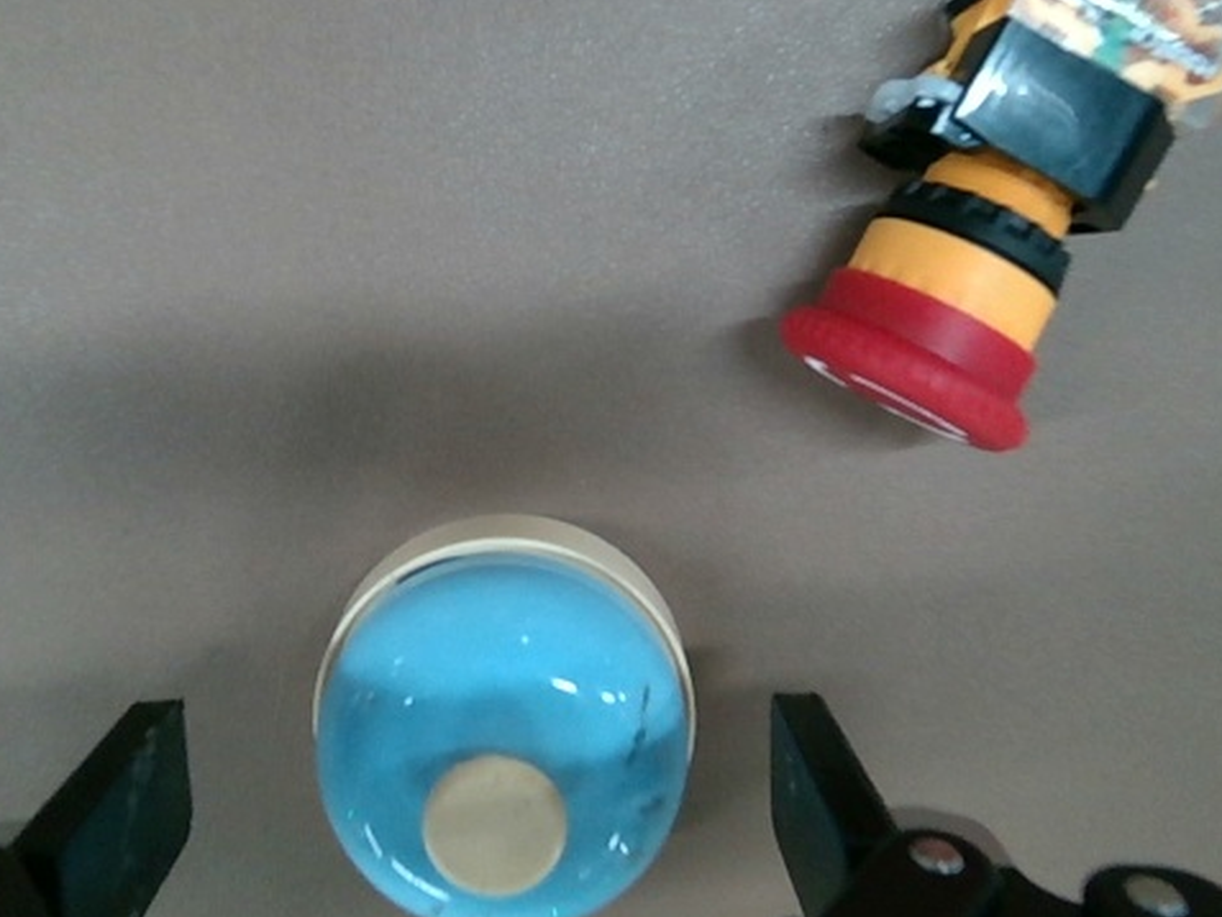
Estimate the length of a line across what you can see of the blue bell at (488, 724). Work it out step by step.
Actual size: about 5.5 cm
Edge pixels: (316, 724), (692, 724)
Size in pixels = 692 - 316 = 376 px
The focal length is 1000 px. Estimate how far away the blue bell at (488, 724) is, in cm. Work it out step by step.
Distance from the camera = focal length * actual size / size in pixels = 1000 * 5.5 / 376 = 14.6 cm
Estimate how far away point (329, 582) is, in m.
0.17
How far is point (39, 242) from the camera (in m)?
0.17
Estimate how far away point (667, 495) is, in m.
0.17
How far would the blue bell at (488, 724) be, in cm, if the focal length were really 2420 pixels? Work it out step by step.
Distance from the camera = focal length * actual size / size in pixels = 2420 * 5.5 / 376 = 35.4 cm
